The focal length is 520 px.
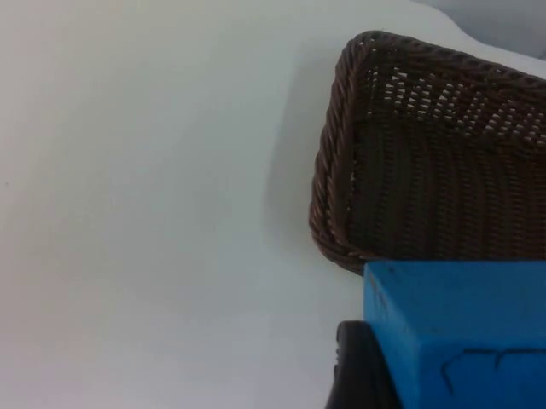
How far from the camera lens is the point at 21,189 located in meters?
0.368

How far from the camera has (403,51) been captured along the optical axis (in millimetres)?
395

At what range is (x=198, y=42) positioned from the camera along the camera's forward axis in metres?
0.446

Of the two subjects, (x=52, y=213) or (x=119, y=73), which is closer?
(x=52, y=213)

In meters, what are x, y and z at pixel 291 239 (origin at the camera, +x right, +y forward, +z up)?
(0.011, 0.392, -0.019)

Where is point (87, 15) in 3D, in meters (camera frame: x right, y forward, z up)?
(-0.155, 0.434, 0.163)

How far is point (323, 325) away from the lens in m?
0.371

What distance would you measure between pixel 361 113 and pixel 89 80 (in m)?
0.216

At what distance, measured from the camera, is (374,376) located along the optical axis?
8.9 centimetres

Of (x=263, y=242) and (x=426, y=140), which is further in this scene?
(x=426, y=140)

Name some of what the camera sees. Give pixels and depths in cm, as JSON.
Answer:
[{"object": "blue cube", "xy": [461, 341], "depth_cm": 7.7}]

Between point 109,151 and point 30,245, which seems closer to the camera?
point 30,245

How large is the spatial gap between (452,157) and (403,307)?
14.44 inches

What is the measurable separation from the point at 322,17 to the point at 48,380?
0.372 metres

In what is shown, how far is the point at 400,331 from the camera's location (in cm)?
8.7

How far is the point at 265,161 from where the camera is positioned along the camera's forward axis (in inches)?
16.29

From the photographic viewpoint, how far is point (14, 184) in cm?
36.8

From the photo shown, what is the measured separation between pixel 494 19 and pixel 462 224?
240 mm
